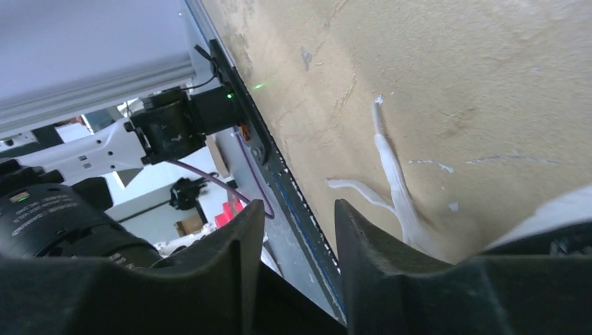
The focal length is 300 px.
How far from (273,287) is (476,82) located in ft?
0.403

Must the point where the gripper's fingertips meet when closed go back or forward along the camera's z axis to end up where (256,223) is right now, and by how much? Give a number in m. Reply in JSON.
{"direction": "back", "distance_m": 0.032}

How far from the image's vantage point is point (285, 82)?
0.955 ft

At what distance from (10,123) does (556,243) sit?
818 millimetres

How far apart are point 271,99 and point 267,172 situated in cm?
16.0

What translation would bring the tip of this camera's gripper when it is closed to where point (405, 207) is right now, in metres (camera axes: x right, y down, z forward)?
(0.068, 0.007, 0.044)

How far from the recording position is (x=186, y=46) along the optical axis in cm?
69.4

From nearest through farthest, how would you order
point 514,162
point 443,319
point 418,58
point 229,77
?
point 443,319, point 514,162, point 418,58, point 229,77

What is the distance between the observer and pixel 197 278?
0.177 ft

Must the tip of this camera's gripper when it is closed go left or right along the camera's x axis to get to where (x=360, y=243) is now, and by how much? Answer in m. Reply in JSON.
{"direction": "right", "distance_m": 0.019}

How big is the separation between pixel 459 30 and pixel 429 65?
0.067 ft

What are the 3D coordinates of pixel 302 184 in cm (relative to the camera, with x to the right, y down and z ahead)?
(0.1, 1.4, 37.0)

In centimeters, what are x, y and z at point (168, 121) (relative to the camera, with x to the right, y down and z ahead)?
(-17.2, -6.6, 38.9)

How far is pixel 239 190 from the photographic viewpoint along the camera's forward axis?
877mm

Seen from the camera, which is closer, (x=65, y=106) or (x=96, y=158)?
(x=96, y=158)

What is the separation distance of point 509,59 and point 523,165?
39 millimetres

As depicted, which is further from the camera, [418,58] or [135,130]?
[135,130]

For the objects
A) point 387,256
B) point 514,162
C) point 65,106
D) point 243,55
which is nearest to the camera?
point 387,256

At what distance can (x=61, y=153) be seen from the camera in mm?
356

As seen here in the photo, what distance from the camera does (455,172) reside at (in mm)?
145

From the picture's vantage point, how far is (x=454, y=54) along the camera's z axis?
0.396ft

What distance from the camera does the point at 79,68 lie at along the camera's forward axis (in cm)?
60.3

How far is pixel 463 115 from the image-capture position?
128mm

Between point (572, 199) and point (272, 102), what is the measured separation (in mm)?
296

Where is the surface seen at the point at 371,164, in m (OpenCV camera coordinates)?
(0.048, -0.006, 0.210)

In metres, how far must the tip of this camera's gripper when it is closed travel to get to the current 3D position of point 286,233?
0.390

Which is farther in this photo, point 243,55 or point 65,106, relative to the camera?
point 65,106
